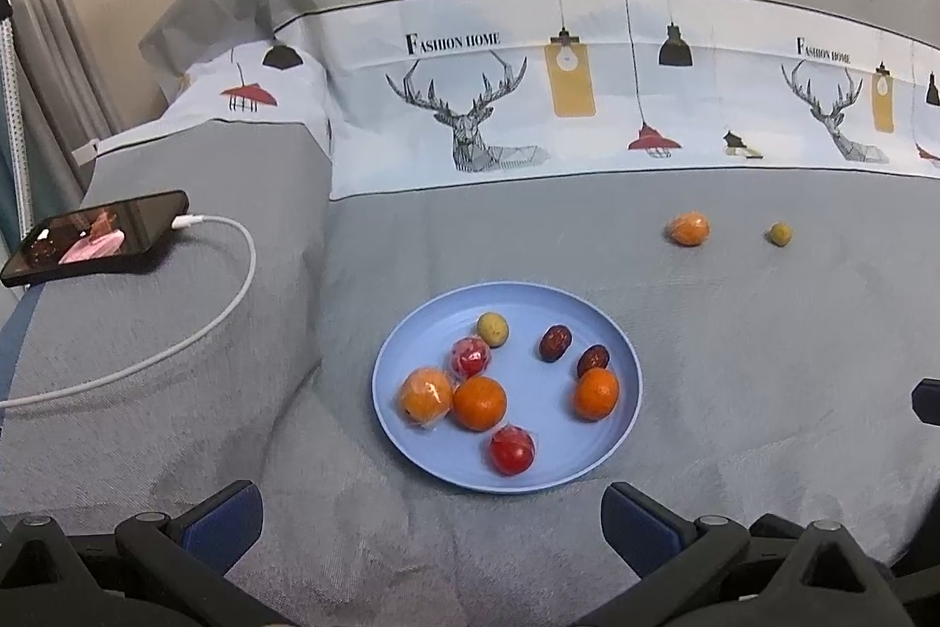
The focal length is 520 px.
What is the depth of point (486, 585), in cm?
30.1
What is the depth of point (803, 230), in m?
0.48
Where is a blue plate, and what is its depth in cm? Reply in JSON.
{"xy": [573, 446], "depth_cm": 35.3}
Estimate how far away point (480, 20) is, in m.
0.59
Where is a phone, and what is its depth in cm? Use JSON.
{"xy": [113, 237], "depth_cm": 30.3}
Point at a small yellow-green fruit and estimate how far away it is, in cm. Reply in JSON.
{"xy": [491, 326], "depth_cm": 41.5}
